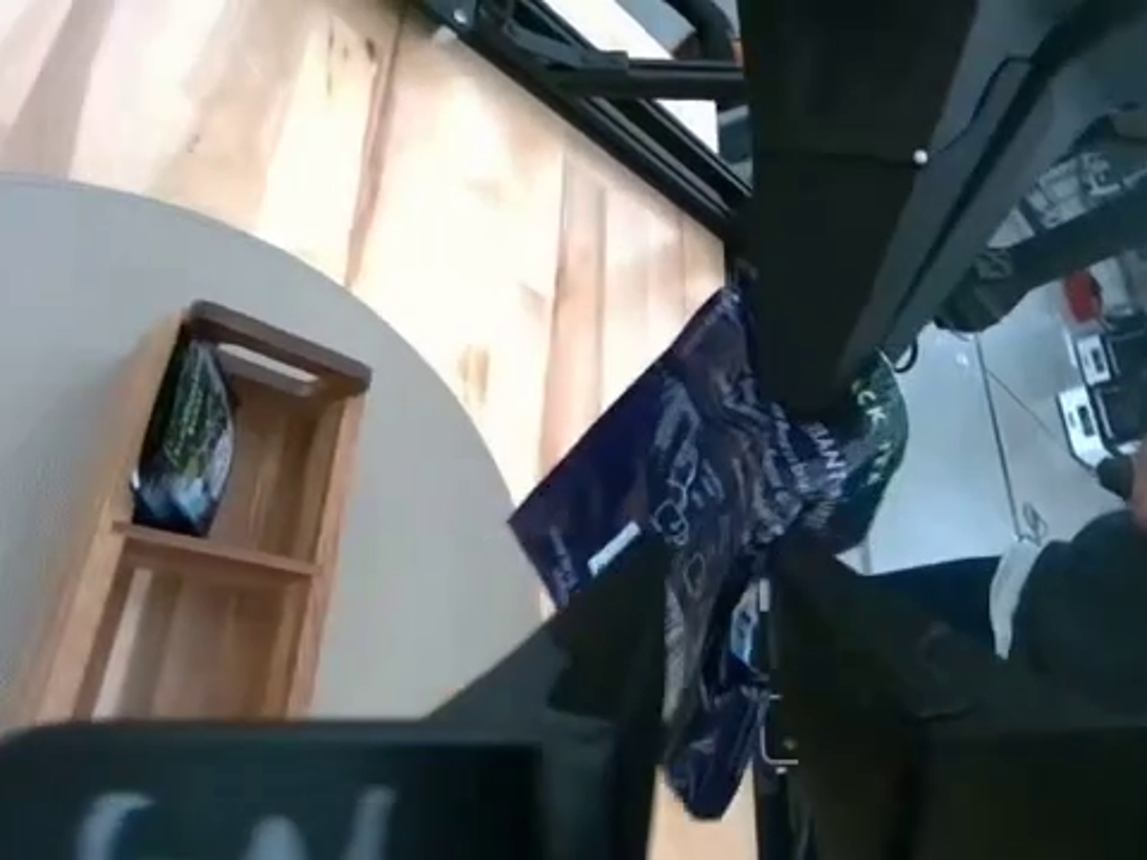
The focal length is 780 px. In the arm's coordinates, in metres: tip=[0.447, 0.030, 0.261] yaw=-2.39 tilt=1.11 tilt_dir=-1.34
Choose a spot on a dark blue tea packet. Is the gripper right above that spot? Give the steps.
Dark blue tea packet: pixel (682, 517)
Where the gripper would land: (143, 767)
Offset right in the picture ≈ 0.005 m
Offset up in the picture ≈ 0.014 m
Picture right, in the arm's axes = (cos(yaw), sin(yaw)) = (cos(-2.39), sin(-2.39)) = (-0.731, -0.683)
Picture up, in the arm's axes = (-sin(yaw), cos(yaw)) = (0.683, -0.731)
Move = offset right × picture right + offset up × picture up = 0.005 × (-0.731, -0.683) + 0.014 × (0.683, -0.731) = (0.006, -0.014) m
New position = tip + move = (0.447, 0.030) + (0.006, -0.014) = (0.453, 0.016) m
Distance to move = √(0.006² + (-0.014)²) = 0.015 m
Lined up (within 0.02 m)? 0.015 < 0.02, so yes
